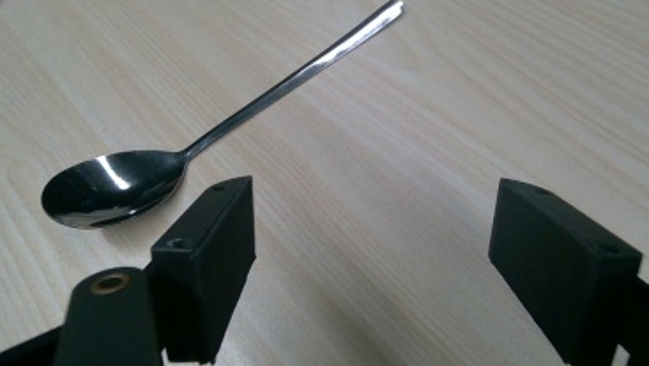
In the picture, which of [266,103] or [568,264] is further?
[266,103]

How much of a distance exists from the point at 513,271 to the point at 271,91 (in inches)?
5.18

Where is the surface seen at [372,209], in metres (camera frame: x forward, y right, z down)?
(0.155, 0.019, 0.011)

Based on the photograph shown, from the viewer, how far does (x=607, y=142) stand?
0.161 m

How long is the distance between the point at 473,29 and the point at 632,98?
0.259ft

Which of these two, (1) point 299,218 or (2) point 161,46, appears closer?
(1) point 299,218

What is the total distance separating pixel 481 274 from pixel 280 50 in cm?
13.8

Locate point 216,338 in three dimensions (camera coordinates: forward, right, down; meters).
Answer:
(0.075, -0.021, 0.030)

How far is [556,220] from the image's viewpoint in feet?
0.250

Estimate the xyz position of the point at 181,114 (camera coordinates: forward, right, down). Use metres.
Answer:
(0.179, -0.066, -0.032)

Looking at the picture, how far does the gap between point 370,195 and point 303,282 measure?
0.143 feet

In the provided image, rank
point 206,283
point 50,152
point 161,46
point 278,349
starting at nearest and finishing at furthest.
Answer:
point 206,283, point 278,349, point 50,152, point 161,46

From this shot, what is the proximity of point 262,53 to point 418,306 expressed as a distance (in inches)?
5.39

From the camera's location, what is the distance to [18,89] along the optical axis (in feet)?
0.625

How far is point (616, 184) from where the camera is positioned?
0.153 metres

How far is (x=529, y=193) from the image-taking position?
87mm

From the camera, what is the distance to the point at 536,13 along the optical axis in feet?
0.630

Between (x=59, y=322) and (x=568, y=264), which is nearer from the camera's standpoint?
(x=568, y=264)

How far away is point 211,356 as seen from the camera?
0.239 ft

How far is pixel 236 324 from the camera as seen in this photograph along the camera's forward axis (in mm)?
141

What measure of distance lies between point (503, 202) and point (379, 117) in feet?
0.288

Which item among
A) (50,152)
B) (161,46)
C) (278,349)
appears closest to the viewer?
(278,349)

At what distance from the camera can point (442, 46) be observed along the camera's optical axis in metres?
0.186
